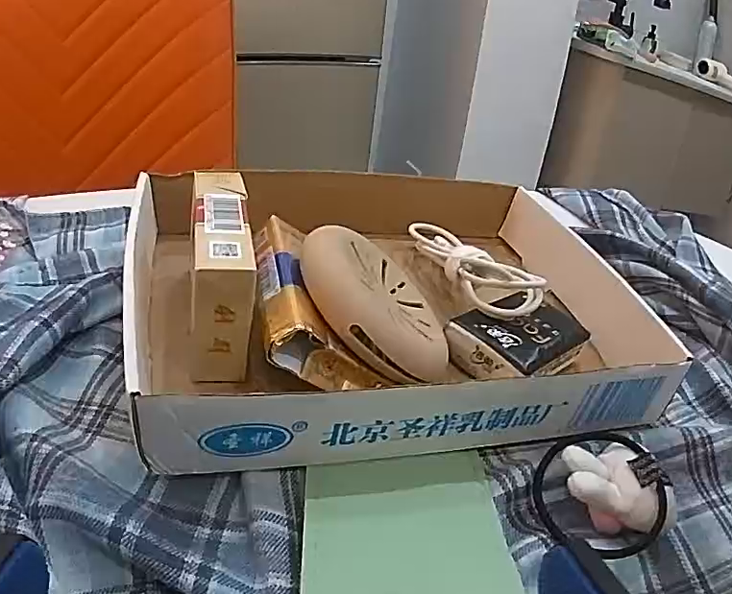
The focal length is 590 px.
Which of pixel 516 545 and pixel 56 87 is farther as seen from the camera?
pixel 56 87

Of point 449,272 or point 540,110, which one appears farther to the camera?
point 540,110

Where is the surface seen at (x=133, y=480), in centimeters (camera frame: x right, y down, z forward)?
(-8.2, 6.5, 19.1)

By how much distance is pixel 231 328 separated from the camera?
0.220 metres

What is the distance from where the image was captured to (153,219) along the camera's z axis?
0.304m

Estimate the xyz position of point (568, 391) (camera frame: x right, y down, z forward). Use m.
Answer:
(0.080, 0.035, 0.219)

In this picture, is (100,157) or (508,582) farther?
(100,157)

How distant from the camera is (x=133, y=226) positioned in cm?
25.0

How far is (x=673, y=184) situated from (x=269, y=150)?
118.6 centimetres

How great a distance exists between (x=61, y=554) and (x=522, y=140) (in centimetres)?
133.2

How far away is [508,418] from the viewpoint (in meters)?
0.219

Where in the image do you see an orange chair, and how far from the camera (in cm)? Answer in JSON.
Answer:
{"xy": [81, 66], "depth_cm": 51.9}

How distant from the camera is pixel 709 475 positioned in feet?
0.773

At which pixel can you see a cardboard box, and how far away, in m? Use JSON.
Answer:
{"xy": [388, 431], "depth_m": 0.203}

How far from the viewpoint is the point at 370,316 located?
0.218 m

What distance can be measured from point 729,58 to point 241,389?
2176mm

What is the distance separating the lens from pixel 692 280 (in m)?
0.336

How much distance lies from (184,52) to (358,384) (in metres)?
0.438

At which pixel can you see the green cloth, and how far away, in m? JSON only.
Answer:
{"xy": [407, 556], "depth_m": 0.168}

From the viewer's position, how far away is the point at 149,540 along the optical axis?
154mm
